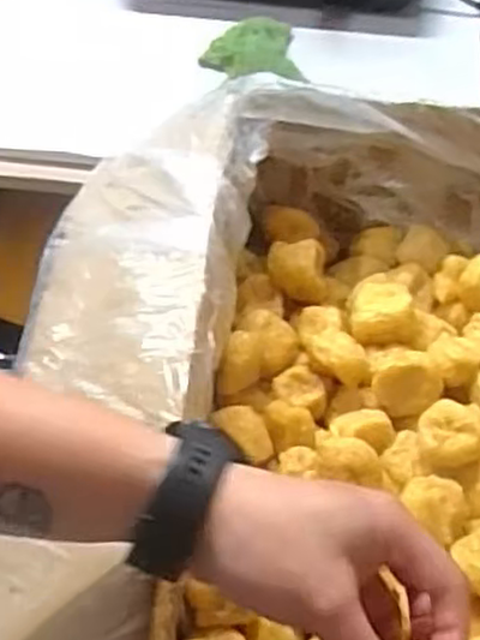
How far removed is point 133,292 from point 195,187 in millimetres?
87

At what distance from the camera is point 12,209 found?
1.284 metres

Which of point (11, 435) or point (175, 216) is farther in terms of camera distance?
point (175, 216)

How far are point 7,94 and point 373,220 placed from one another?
52.7 centimetres

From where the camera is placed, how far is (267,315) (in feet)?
1.999

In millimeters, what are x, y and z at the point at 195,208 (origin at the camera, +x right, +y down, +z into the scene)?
(-29, -72, 546)

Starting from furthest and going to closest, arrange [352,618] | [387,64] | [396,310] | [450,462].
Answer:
[387,64]
[396,310]
[450,462]
[352,618]

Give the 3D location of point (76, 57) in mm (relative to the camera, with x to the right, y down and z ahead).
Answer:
(-191, -308, 998)

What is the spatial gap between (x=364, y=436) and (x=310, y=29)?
0.554 m

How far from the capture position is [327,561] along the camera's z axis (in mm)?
332

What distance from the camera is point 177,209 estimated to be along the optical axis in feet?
1.836

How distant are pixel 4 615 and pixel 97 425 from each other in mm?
153

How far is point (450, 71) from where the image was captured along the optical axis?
3.070 feet

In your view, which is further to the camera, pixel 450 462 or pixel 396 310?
pixel 396 310

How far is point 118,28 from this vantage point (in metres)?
0.978

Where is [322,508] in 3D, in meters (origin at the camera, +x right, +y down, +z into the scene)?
(0.034, 0.078, 0.345)

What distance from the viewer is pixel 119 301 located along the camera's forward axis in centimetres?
51.5

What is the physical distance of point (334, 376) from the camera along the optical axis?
60.3cm

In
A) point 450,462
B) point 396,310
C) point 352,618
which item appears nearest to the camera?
point 352,618

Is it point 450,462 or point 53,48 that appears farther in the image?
point 53,48

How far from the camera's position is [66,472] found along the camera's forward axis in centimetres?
33.9

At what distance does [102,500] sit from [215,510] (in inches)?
1.81

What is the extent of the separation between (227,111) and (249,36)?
34.6 centimetres
